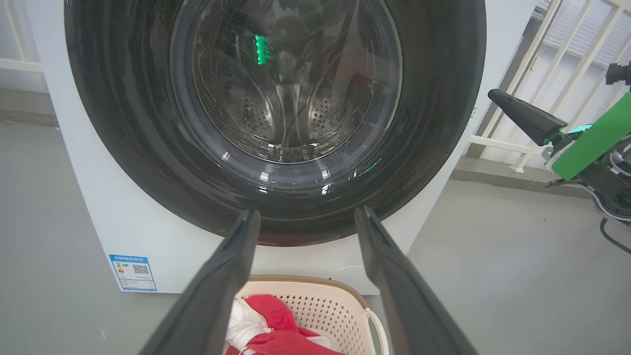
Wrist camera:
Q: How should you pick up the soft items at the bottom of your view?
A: Pinch a fold of the fabric gently and lift slowly so it doesn't snag on the basket.
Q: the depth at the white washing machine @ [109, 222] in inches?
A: 15.7 inches
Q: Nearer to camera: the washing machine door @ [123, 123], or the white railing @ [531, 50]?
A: the washing machine door
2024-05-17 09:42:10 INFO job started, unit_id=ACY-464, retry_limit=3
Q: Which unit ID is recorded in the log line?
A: ACY-464
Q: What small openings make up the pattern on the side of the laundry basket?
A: Holes
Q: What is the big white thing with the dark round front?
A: A washing machine
